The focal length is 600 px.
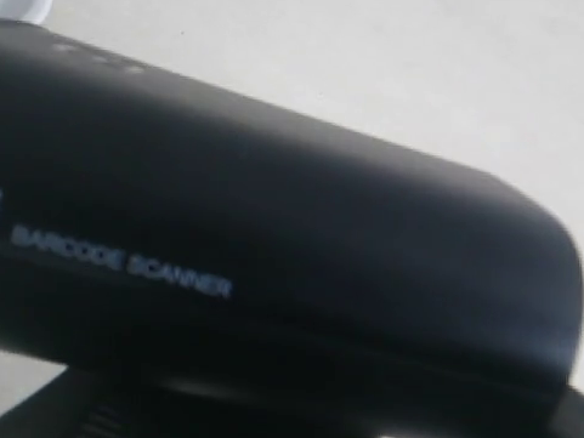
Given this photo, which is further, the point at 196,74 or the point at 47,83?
the point at 196,74

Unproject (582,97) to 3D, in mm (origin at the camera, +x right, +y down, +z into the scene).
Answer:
(160, -67, 326)

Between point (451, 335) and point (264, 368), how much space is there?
0.022m

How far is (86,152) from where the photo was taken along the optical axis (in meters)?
0.065

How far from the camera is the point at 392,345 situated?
70 millimetres

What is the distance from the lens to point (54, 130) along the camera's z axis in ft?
0.214

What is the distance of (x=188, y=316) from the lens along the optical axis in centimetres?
6.7

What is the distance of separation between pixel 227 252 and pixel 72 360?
2.3cm

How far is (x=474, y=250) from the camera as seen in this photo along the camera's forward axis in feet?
0.240

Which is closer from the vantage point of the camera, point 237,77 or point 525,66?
point 237,77

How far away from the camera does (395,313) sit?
0.069 m

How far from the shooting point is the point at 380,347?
70 millimetres

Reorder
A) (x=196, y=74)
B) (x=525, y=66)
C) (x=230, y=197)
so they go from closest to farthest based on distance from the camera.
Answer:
(x=230, y=197)
(x=196, y=74)
(x=525, y=66)

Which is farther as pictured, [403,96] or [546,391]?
[403,96]

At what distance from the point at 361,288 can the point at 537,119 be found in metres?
0.284

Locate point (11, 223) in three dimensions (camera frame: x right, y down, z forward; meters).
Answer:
(-0.029, 0.000, 0.064)

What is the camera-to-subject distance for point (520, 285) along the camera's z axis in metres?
0.073

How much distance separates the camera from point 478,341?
0.072 metres

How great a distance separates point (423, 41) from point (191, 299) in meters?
0.271

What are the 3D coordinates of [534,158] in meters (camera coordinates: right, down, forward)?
(0.128, -0.032, 0.313)

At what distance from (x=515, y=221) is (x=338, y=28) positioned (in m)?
0.236

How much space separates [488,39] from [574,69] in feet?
0.179

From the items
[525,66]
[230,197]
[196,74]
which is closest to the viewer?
[230,197]
